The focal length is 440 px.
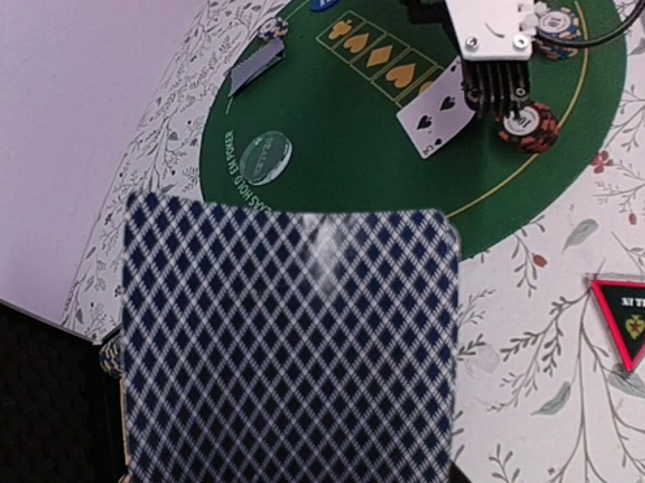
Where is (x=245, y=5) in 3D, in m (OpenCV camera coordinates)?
(-0.125, -0.394, 0.663)

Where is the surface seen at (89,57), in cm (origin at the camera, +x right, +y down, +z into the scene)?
(-36.7, -29.2, 59.6)

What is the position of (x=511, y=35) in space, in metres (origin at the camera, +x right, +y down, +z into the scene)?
(0.097, -0.104, 0.196)

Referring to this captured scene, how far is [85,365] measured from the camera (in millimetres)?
397

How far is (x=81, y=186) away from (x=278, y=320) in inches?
25.39

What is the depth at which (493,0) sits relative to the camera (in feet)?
0.66

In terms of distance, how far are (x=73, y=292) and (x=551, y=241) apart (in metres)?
0.60

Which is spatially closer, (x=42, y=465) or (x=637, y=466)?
(x=637, y=466)

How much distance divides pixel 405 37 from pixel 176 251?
42.2cm

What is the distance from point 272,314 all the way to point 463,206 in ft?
0.88

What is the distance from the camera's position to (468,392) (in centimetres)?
25.5

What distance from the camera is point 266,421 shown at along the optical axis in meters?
0.07

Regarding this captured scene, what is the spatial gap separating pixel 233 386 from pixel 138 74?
0.74 meters

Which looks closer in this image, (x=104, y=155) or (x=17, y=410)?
(x=17, y=410)

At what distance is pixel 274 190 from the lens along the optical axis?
42.1 centimetres

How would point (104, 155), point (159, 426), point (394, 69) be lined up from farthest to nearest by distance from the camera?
1. point (104, 155)
2. point (394, 69)
3. point (159, 426)

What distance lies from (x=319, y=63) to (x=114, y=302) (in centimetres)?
37.6

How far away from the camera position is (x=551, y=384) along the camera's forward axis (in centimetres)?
23.0

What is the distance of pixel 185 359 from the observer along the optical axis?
65 mm

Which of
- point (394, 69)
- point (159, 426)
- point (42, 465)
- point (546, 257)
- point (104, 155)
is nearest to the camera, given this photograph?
point (159, 426)

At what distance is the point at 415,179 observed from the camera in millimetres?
341

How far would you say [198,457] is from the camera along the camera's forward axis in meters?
0.06

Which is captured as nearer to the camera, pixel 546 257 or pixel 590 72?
pixel 546 257
